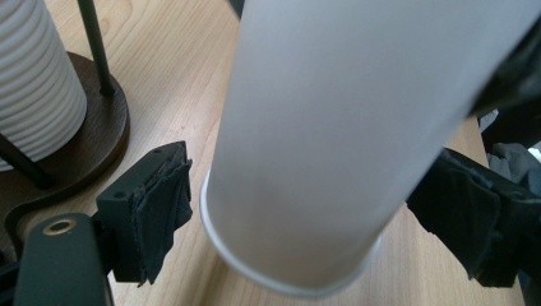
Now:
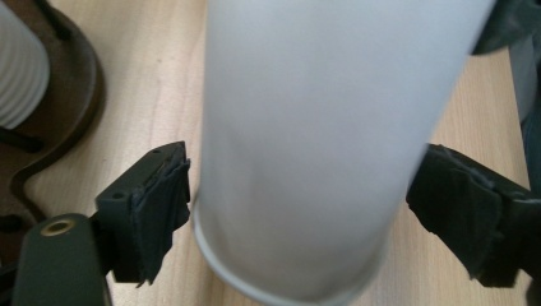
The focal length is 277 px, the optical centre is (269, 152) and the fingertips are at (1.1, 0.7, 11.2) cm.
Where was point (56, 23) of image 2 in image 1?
[104, 81]
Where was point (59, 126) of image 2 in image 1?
[77, 168]
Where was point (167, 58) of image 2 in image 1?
[190, 126]
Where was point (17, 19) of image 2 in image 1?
[75, 72]
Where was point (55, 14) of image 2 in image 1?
[106, 73]
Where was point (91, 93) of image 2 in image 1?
[115, 144]
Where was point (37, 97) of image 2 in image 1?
[67, 138]
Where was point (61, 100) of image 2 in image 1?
[86, 145]
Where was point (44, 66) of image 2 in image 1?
[82, 113]
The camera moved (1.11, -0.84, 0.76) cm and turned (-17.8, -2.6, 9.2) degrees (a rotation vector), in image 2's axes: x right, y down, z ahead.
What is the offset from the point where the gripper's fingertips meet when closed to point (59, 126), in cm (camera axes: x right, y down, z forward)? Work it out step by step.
In image 1: (77, 168)
Lens distortion: small
Corrected for the turn = (77, 168) rotated by (17.8, 2.6, -9.2) degrees = (91, 111)
Parallax in x = 91 − 59 = 32 px
Pixels from centre = 91 − 269 = -178 px
Depth = (focal length × move right − pixels from centre × move ahead) / parallax = (277 × 1.11 − (-178) × 0.76) / 32 = (307.47 − (-135.28)) / 32 = 442.75 / 32 = 13.8 cm
Right of the camera = (x − centre x) × depth / focal length = (59 − 269) × 13.8 / 277 = -10.5 cm
Down from the camera = (y − centre y) × depth / focal length = (126 − 152) × 13.8 / 277 = -1.3 cm
Offset = (right, down, depth) − fingertips = (-10.5, -1.3, 13.8) − (1.1, 0.7, 11.2) = (-11.6, -2.0, 2.6) cm
Would closing now pinch that exact spot? no
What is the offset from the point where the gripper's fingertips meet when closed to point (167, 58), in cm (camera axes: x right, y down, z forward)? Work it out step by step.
In image 1: (190, 126)
Lens distortion: small
Corrected for the turn = (190, 126) rotated by (17.8, 2.6, -9.2) degrees = (188, 48)
Parallax in x = 188 − 167 = 21 px
Pixels from centre = 188 − 269 = -81 px
Depth = (focal length × move right − pixels from centre × move ahead) / parallax = (277 × 1.11 − (-81) × 0.76) / 21 = (307.47 − (-61.56)) / 21 = 369.03 / 21 = 17.6 cm
Right of the camera = (x − centre x) × depth / focal length = (167 − 269) × 17.6 / 277 = -6.5 cm
Down from the camera = (y − centre y) × depth / focal length = (58 − 152) × 17.6 / 277 = -6.0 cm
Offset = (right, down, depth) − fingertips = (-6.5, -6.0, 17.6) − (1.1, 0.7, 11.2) = (-7.6, -6.7, 6.4) cm
Would closing now pinch that exact spot? no
